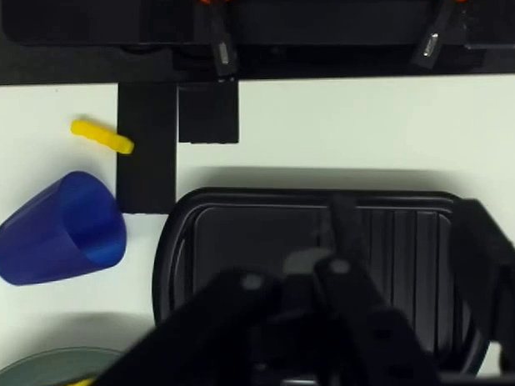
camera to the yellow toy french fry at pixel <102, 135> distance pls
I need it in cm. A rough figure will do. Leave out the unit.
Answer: 50
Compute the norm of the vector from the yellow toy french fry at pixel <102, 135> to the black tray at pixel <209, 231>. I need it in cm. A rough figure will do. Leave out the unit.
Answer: 12
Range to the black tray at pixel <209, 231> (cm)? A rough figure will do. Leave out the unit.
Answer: 49
